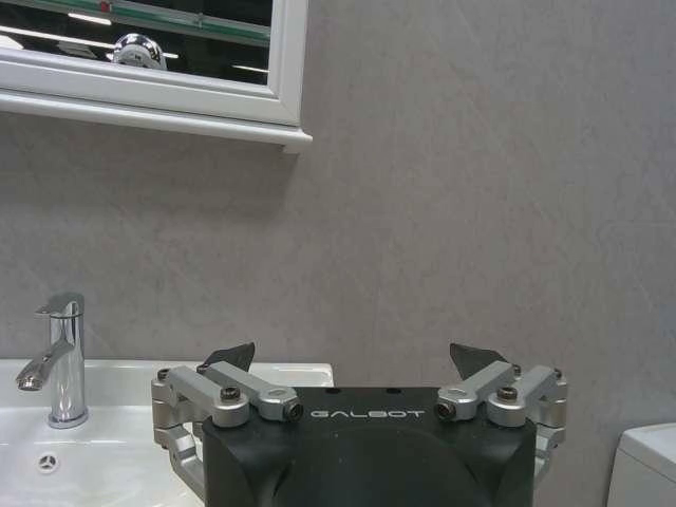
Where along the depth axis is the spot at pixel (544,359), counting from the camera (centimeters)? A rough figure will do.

85 centimeters.

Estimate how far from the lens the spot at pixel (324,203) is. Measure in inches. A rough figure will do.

28 inches.

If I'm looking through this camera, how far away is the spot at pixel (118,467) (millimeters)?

559 millimeters.

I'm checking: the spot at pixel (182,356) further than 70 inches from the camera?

Nope.

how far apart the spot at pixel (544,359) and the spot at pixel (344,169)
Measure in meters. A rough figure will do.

0.57 meters.

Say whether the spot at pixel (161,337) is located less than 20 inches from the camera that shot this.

Nope.

